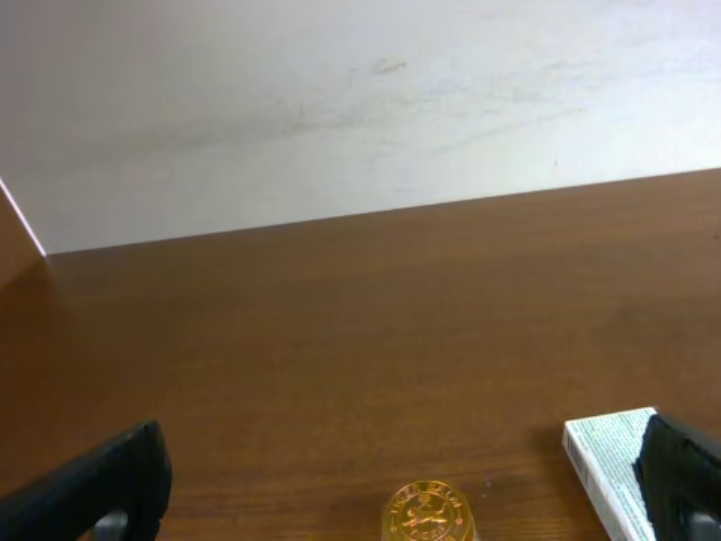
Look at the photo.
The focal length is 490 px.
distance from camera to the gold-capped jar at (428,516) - 205 millimetres
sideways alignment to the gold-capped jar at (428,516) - right 9 millimetres
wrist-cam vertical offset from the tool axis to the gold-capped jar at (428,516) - down 110 millimetres
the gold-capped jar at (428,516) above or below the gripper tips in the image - below
